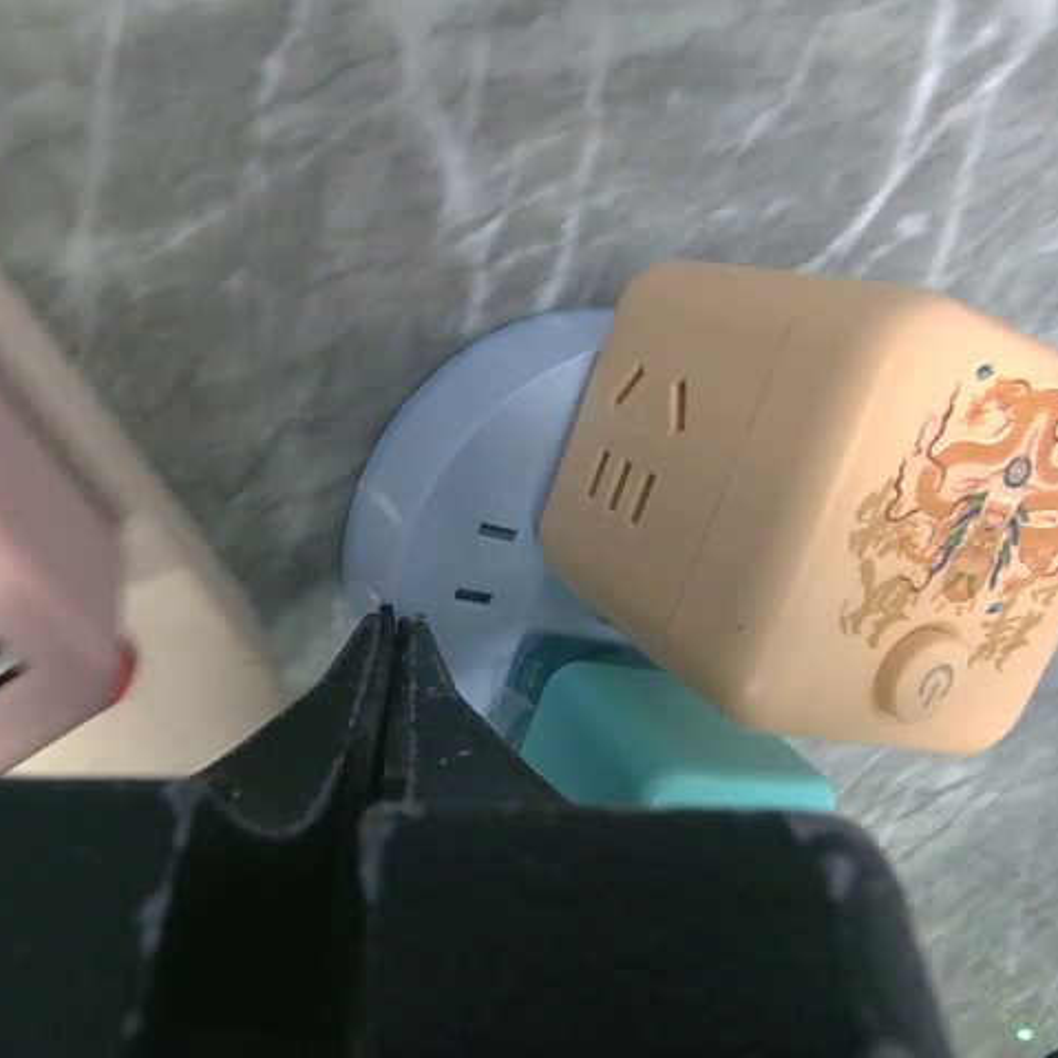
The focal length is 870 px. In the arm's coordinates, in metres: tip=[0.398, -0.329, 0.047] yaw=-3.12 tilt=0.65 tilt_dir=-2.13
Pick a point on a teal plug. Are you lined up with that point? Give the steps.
Teal plug: at (621, 736)
Spot straight below the gripper: (357, 583)
Error right in the image ≈ 0.025 m
Error up in the image ≈ -0.007 m
Image right, in the arm's axes = (cos(yaw), sin(yaw)) = (cos(-3.12), sin(-3.12)) = (-1.000, -0.022)
Image up, in the arm's axes = (-sin(yaw), cos(yaw)) = (0.022, -1.000)
Move = error right × image right + error up × image up = 0.025 × (-1.000, -0.022) + (-0.007) × (0.022, -1.000) = (-0.025, 0.006) m
Goal = tip + move = (0.398, -0.329) + (-0.025, 0.006) = (0.373, -0.323) m
Distance to move = √((-0.025)² + 0.006²) = 0.026 m
Lined up (within 0.02 m)? 0.026 ≥ 0.02, so no
